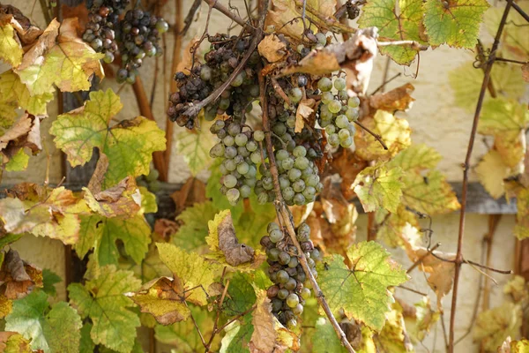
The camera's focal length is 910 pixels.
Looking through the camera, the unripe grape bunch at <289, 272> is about 89.0 cm away.
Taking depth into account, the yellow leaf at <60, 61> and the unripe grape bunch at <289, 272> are 34.0 cm apart.
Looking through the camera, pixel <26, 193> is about 96.2 cm away.
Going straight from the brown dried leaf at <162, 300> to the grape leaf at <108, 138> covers 22.3 cm.
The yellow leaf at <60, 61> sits 98.2 cm from the camera.
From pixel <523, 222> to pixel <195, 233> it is 45.1 cm.
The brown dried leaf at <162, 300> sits 94.3 cm from the camera.
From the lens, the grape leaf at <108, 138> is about 106.1 cm away.
